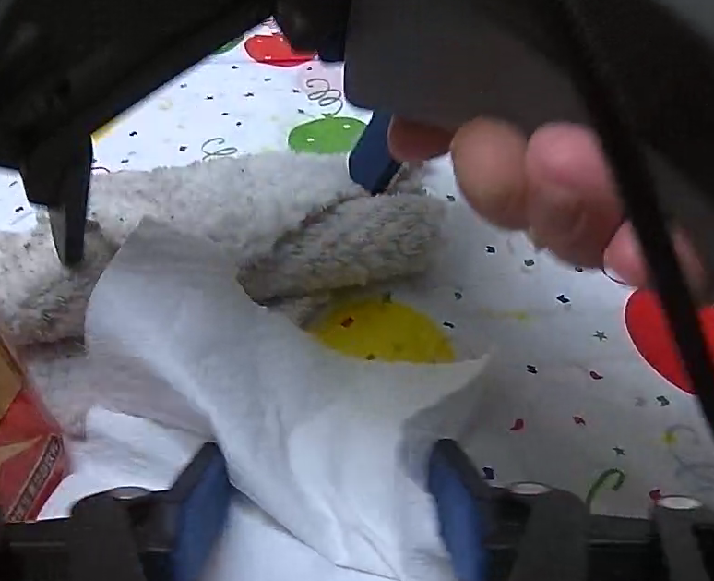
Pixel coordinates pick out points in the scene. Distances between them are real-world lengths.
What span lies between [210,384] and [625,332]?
0.131 metres

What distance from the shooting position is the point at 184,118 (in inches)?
11.76

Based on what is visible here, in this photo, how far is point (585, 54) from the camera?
0.065 metres

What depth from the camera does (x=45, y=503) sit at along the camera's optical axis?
0.487ft

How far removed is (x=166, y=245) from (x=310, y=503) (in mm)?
72

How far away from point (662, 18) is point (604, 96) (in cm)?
1.6

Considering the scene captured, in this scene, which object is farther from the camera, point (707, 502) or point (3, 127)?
point (707, 502)

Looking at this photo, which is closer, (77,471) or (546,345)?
(77,471)

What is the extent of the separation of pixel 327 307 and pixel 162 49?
0.322ft

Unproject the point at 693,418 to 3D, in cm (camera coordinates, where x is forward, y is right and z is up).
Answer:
(18.1, 9.7, -3.7)

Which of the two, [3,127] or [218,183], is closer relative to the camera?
[3,127]

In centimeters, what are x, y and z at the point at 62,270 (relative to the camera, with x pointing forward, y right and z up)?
(18.4, -8.3, 0.6)

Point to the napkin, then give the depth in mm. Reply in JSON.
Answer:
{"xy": [299, 410], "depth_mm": 148}

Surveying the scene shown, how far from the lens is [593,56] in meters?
0.065

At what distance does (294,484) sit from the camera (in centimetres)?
14.6

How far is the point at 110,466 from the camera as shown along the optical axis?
15.2 centimetres

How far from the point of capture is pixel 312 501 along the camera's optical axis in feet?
0.478

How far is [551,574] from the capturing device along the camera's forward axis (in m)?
0.078
